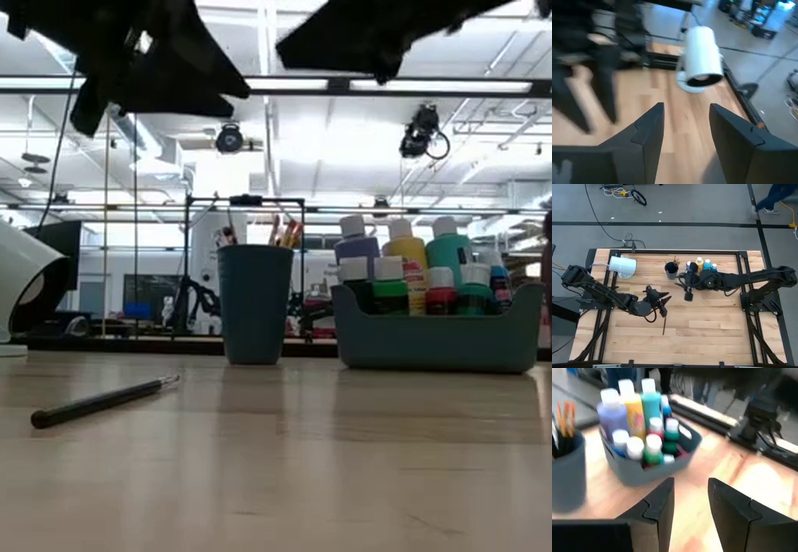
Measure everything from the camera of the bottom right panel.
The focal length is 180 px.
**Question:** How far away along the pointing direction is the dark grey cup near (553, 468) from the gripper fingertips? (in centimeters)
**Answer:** About 10.0 cm

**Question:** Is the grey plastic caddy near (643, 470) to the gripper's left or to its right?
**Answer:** Left

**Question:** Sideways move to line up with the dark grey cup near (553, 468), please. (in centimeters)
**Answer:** Left 16.3 cm

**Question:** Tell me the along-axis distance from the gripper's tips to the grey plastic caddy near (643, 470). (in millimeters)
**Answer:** About 200 mm

